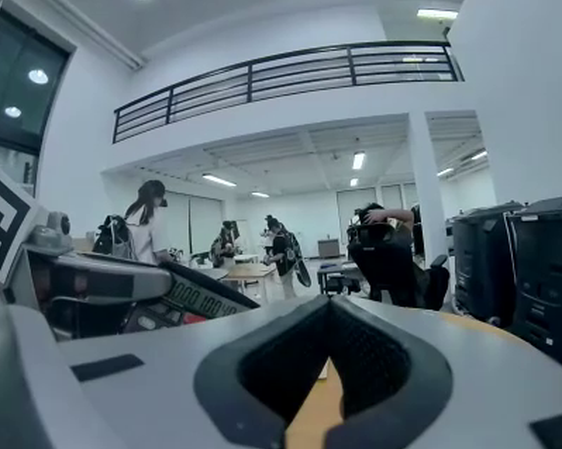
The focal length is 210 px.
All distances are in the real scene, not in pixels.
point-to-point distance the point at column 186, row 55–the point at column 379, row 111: 342 cm.
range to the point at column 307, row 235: 527 cm.
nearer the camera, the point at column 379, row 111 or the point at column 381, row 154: The point at column 379, row 111.
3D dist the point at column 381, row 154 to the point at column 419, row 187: 181 cm.
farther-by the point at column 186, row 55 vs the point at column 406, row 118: 104 cm.
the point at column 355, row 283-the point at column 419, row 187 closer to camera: The point at column 419, row 187.
